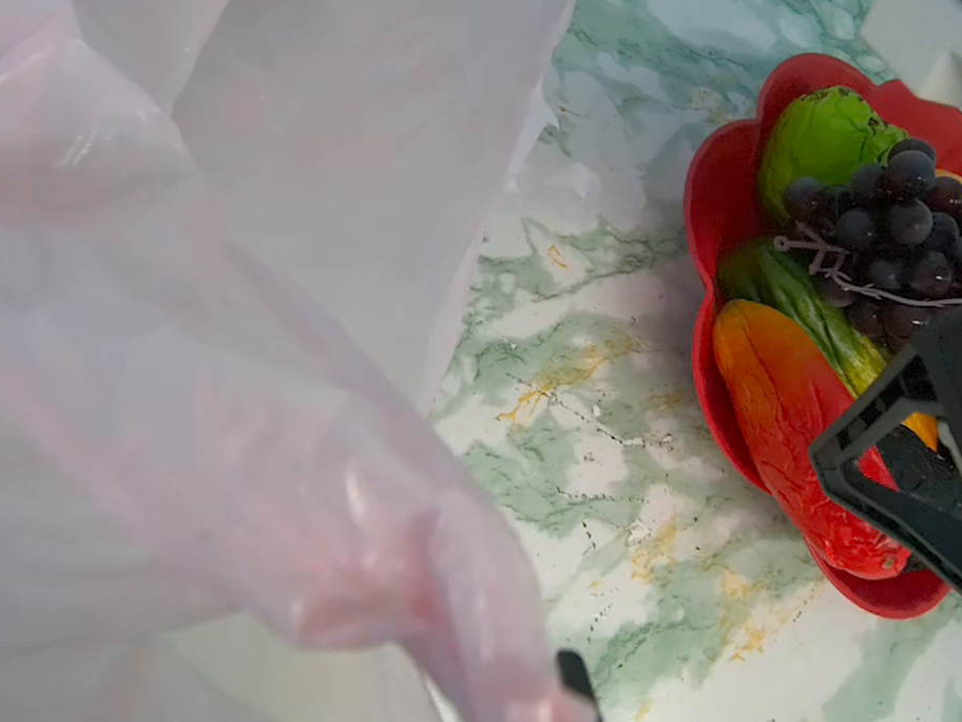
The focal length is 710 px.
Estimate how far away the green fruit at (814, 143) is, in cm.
32.9
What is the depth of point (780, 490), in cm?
25.5
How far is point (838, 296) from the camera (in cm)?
30.8
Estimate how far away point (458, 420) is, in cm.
29.2
